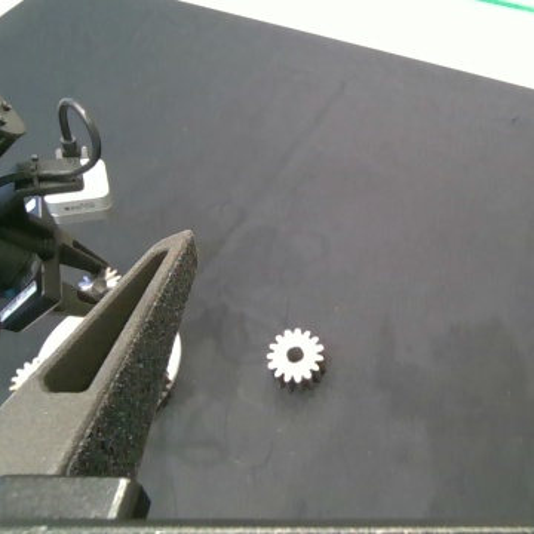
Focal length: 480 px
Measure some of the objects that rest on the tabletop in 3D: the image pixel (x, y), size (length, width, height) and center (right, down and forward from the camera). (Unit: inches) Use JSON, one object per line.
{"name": "small white gear", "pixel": [295, 359], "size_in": [2.0, 1.9, 1.0], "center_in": [1.1, 3.5, 17.7]}

